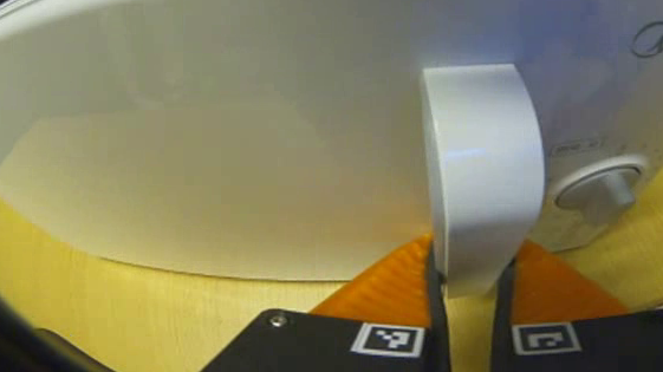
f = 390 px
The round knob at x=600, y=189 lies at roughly 11.7 cm from the camera.
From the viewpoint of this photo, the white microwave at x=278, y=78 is 8.7 cm away.
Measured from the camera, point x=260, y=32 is 7.6 cm away.
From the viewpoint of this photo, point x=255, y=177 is 12.6 cm away.
